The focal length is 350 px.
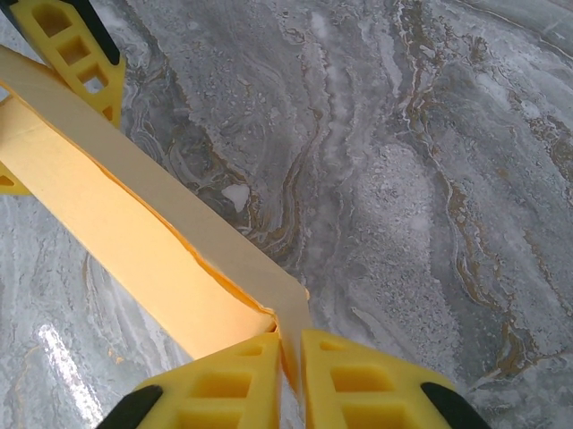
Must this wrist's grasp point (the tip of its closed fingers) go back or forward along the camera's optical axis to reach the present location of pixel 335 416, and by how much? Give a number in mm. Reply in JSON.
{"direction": "back", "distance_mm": 38}

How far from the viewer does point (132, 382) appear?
8.06 inches

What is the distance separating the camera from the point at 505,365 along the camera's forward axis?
0.661ft

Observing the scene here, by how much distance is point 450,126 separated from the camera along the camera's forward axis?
265 millimetres

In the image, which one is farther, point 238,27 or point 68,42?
point 238,27

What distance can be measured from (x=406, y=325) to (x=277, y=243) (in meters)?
0.096

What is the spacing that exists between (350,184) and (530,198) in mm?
125

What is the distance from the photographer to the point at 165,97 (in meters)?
0.285

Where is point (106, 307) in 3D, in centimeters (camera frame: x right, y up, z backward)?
(-11.6, -5.9, -22.2)

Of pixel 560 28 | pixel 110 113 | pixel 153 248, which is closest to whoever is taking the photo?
pixel 153 248

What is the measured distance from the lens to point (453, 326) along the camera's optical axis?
21.1cm

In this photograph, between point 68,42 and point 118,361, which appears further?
point 118,361

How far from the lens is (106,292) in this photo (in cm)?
22.6

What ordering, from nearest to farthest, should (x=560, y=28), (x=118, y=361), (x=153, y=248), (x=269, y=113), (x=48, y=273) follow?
(x=153, y=248)
(x=118, y=361)
(x=48, y=273)
(x=269, y=113)
(x=560, y=28)

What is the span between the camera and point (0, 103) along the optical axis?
134 millimetres

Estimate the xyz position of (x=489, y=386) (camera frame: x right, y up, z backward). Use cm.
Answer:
(11.5, -9.8, -19.8)

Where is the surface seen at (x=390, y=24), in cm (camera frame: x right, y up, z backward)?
(9.2, 17.0, -30.9)

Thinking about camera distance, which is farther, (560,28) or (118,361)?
(560,28)

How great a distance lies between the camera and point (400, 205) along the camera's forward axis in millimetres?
242

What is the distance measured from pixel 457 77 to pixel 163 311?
28.6 cm

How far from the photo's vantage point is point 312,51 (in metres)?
0.299

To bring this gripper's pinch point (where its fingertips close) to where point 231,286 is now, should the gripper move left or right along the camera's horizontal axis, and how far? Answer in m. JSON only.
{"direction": "left", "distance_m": 0.018}

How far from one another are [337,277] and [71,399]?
0.570ft

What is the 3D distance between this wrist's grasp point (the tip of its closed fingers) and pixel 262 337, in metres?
0.012

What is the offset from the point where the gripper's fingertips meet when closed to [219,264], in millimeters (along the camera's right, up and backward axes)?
(-22, 20, -17)

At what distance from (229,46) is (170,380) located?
0.982 feet

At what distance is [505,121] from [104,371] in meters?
0.328
